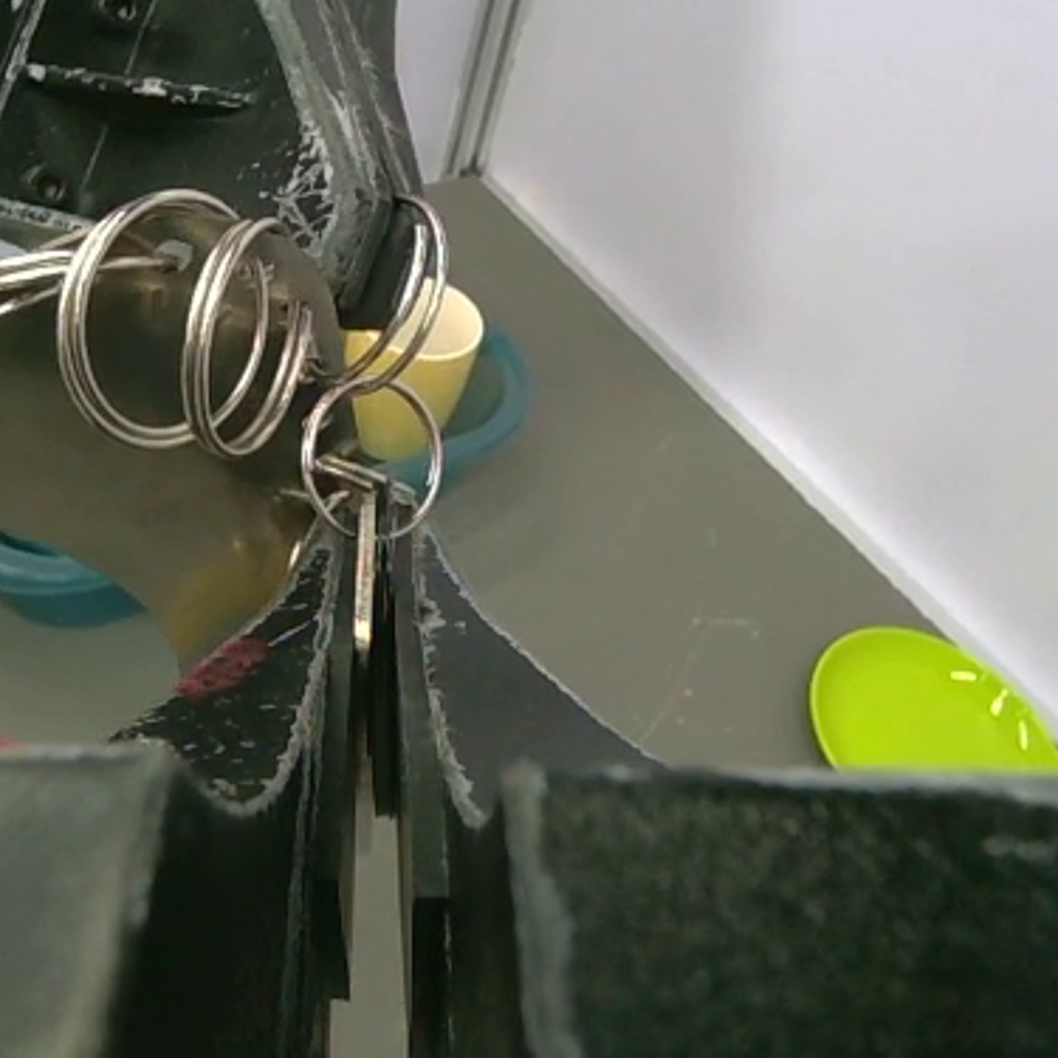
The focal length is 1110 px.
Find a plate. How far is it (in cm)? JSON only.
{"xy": [898, 698], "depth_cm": 65.9}
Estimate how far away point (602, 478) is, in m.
0.77
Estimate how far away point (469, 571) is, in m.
0.68
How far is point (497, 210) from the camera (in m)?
1.00
